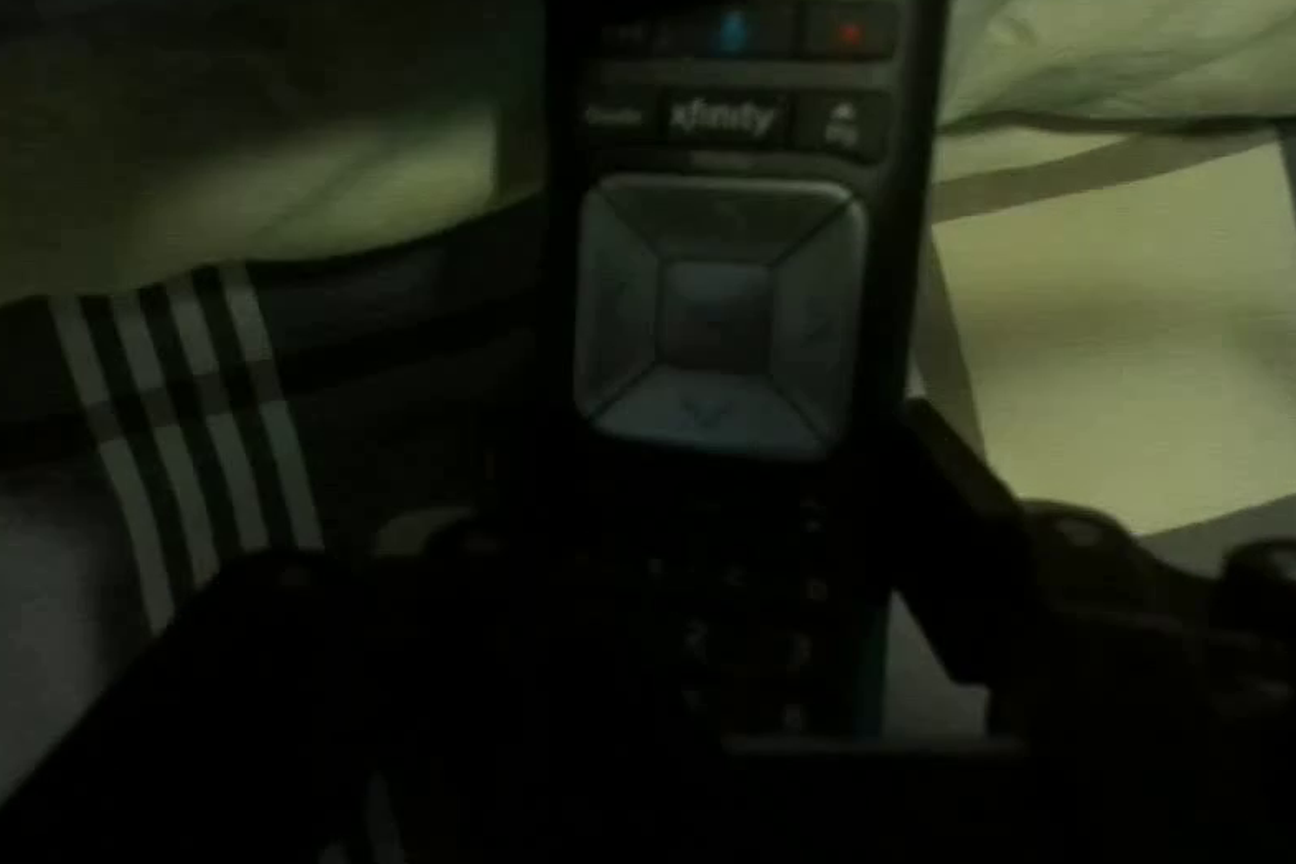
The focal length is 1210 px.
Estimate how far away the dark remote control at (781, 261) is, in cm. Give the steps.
Real size ≈ 4.1 cm
Opposite edges: (550, 239), (916, 275)
Apparent size = √((916 − 550)² + (275 − 239)²) = 368 px
Depth = focal length × real size ÷ apparent size = 1210 × 4.1 ÷ 368 = 13.5 cm
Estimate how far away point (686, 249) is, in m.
0.14
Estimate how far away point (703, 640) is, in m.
0.15
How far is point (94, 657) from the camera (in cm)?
23.2
